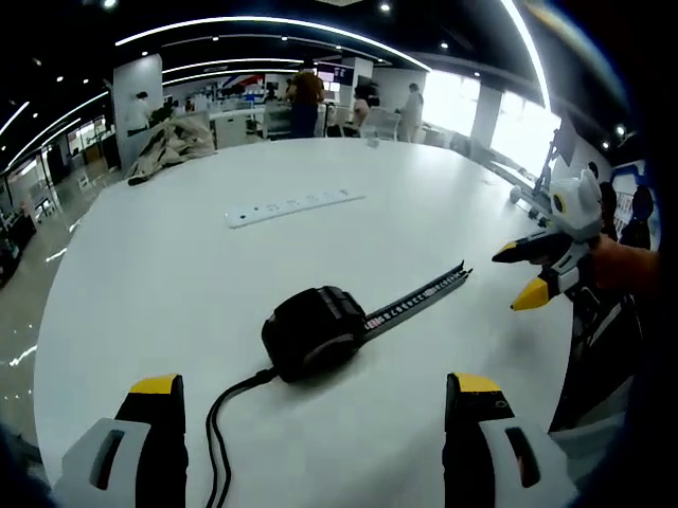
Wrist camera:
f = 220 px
Q: Checking: how far is the case at (314, 333) from my camera right now? Report lengths in cm. Round it.
A: 15
Q: From this vantage point, how far off is pixel (177, 173)? Report lengths in cm. Round it.
A: 56
Q: the depth at pixel (300, 88)? Report lengths in cm. Round it.
A: 203
Q: Please tell me the depth of pixel (177, 346) as seen from the camera. Report lengths in cm. Round it.
A: 20
Q: How much farther off is pixel (436, 177) than pixel (487, 218)? Report lengths in cm. Round it.
A: 19
Q: If you stretched a string from pixel (487, 218) straight to the case at (314, 333), how long would it be? Report lengths in cm. Round it.
A: 65
